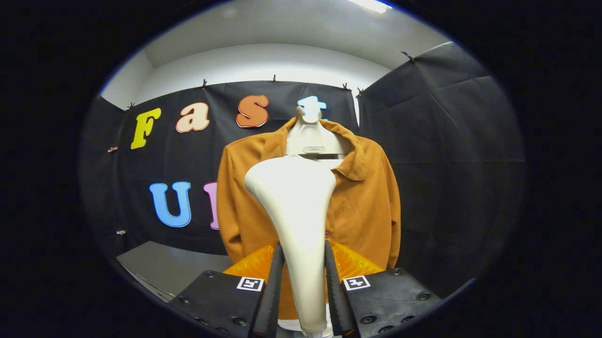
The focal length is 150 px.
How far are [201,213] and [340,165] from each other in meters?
0.867

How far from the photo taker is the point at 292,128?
0.349 m

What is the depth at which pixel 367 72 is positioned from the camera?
4.349 ft

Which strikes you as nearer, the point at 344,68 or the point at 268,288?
the point at 268,288

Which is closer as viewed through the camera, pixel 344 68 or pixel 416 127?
pixel 416 127

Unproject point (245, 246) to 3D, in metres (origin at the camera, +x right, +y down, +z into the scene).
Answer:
(-0.119, 0.166, 0.267)

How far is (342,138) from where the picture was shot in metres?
0.366

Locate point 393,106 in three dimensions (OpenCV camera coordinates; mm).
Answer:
(599, -525, 804)

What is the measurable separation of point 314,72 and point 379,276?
5.119 ft

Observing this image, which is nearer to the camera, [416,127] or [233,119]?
[416,127]

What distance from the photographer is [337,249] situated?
116 mm

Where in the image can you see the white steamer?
(294, 206)

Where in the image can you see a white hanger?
[311, 136]

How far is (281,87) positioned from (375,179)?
3.484 feet

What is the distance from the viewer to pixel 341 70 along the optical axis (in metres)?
1.206

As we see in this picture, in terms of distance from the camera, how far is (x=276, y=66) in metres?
0.996

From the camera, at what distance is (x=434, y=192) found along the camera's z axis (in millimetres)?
528

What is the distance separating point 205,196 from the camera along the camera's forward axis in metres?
0.773

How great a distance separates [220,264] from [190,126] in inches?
36.30
